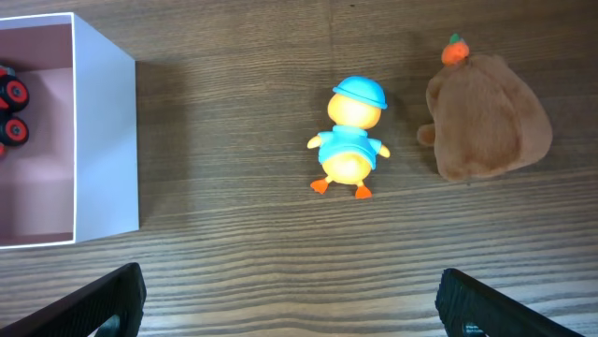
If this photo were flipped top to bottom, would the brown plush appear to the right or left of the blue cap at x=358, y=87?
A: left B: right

B

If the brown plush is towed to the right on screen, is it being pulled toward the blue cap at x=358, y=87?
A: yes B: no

B

